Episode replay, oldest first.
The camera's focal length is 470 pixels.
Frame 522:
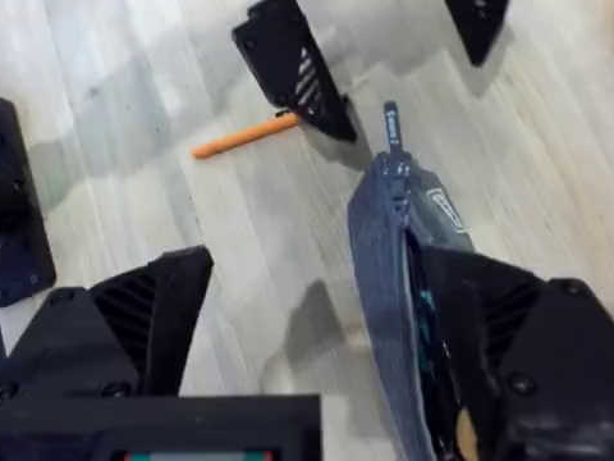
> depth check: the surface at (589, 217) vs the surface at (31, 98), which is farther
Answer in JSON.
{"estimate": "surface at (31, 98)"}
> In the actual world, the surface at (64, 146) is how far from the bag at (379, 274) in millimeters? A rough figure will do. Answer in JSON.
{"estimate_mm": 341}
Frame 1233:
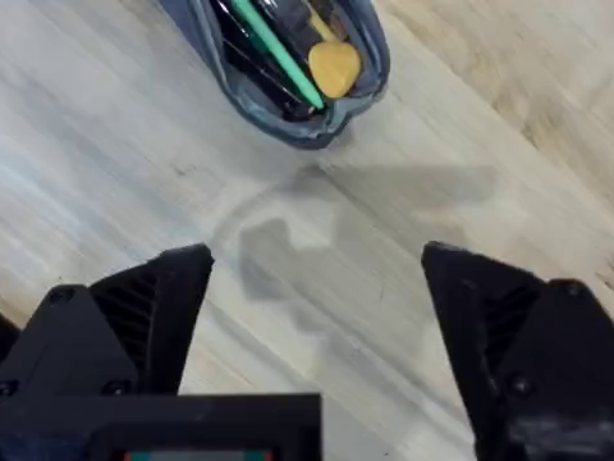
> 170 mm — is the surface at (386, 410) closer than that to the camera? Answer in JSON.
{"estimate": false}
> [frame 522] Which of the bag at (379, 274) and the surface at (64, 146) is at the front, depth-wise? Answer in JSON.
{"estimate": "bag at (379, 274)"}
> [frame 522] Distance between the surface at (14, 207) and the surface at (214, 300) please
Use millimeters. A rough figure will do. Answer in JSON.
{"estimate_mm": 210}
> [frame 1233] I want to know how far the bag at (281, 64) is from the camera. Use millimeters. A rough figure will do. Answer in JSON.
{"estimate_mm": 351}
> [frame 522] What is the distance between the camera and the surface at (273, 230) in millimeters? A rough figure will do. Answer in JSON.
{"estimate_mm": 398}
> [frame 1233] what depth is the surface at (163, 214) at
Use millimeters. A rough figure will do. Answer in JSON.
{"estimate_mm": 400}
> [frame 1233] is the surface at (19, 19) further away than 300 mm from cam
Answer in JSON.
{"estimate": true}
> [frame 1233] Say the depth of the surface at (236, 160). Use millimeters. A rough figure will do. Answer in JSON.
{"estimate_mm": 393}
